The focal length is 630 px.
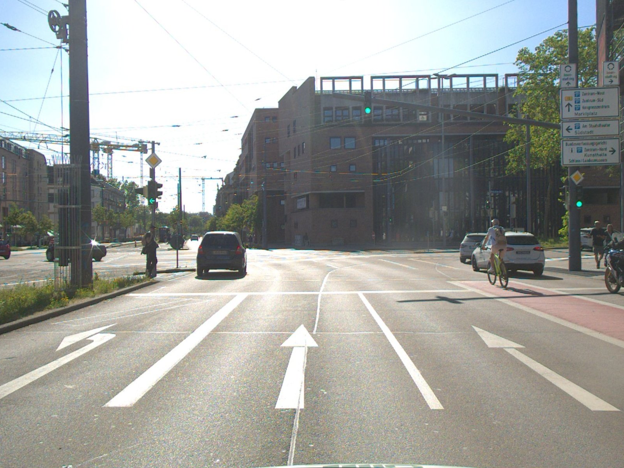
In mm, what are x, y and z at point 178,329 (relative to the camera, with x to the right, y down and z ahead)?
(-2082, 1421, 9956)

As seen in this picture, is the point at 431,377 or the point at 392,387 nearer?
the point at 392,387

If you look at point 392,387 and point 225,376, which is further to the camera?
point 225,376

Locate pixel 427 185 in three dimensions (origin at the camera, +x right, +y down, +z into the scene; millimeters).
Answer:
(14013, -5563, 75884)

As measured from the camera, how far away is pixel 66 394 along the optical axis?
6.06 m

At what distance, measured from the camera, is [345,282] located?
63.0 feet

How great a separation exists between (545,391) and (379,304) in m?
7.28

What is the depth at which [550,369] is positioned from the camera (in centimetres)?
703

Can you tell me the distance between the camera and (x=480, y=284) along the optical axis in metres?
18.1

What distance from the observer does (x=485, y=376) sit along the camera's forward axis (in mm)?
6717

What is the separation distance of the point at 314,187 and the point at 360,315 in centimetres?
6775

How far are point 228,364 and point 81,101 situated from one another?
33.1 ft

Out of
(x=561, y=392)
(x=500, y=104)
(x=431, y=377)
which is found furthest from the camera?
(x=500, y=104)

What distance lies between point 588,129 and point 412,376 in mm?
20036

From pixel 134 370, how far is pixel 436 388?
333cm

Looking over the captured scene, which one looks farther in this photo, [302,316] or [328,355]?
[302,316]

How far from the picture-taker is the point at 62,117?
1472 centimetres

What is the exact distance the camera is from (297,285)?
18.0 meters

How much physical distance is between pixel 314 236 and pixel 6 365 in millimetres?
71759

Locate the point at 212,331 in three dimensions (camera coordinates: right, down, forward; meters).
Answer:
(-1.52, 1.43, 9.78)

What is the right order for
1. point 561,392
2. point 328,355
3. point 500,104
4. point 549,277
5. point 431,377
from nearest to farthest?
point 561,392, point 431,377, point 328,355, point 549,277, point 500,104

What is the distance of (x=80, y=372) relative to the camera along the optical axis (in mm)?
6927

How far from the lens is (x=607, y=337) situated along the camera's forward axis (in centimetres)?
903
